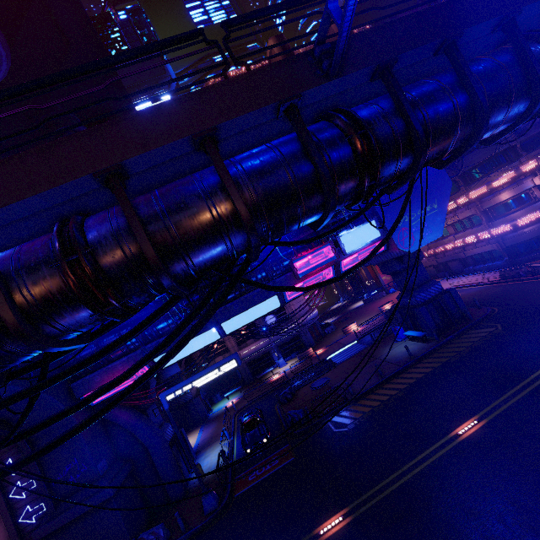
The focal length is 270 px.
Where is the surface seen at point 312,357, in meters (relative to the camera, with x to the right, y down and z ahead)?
(5.51, 11.29, 34.91)

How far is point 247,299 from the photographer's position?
19.4 meters

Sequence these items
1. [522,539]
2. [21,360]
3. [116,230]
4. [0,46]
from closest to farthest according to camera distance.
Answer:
[116,230] < [21,360] < [522,539] < [0,46]

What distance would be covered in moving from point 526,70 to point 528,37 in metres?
1.13

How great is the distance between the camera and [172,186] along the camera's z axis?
445 cm

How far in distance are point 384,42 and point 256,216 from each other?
3.83 metres

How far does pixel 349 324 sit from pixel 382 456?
83.8 ft

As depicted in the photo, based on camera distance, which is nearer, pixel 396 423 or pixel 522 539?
pixel 522 539

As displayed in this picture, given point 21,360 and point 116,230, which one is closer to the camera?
point 116,230

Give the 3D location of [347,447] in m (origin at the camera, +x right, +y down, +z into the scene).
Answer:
(4.40, 10.12, 15.38)

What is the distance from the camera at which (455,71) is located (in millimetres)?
5168

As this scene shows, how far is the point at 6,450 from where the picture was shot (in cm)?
1579

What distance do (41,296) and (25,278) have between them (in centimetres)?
33

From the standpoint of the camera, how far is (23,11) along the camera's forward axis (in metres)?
41.0

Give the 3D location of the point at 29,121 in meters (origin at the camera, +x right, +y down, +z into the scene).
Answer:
(-34.74, -21.48, 38.94)

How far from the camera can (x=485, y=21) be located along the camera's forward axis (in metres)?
5.09

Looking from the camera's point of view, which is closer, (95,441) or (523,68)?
(523,68)

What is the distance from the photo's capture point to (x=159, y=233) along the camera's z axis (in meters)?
4.11

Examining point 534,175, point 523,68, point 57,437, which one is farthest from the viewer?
point 534,175

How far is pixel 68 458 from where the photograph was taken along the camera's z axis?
16.2 metres

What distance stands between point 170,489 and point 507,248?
1547 inches

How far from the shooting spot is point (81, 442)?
16391 mm

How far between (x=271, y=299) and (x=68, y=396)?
1427cm
